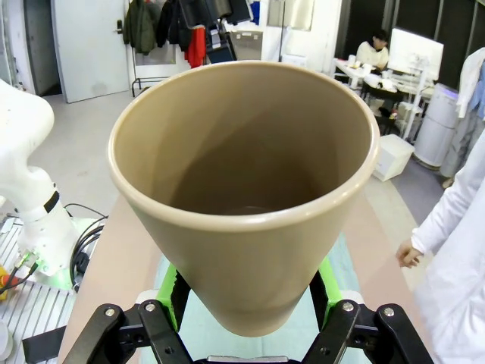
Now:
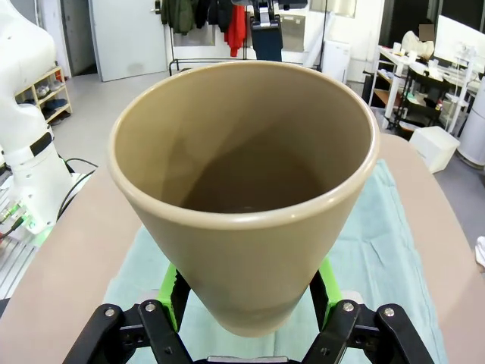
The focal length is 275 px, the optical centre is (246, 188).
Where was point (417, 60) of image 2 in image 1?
[371, 71]
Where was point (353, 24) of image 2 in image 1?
[309, 37]
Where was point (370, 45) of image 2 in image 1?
[326, 58]
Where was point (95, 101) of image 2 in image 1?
[62, 124]
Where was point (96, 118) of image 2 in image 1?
[65, 143]
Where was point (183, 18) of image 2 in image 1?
[145, 38]
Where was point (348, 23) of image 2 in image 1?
[305, 36]
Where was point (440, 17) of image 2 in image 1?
[394, 29]
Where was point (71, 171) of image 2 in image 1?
[71, 216]
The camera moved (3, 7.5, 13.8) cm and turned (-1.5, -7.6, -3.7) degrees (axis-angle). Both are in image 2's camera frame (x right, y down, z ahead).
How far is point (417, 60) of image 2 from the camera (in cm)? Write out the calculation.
Same point in image 1: (371, 71)
Lens distortion: too large to triangulate
Estimated depth ≈ 227.1 cm
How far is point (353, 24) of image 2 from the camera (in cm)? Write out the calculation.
Same point in image 1: (309, 37)
Lens distortion: too large to triangulate
Estimated depth ≈ 304.7 cm
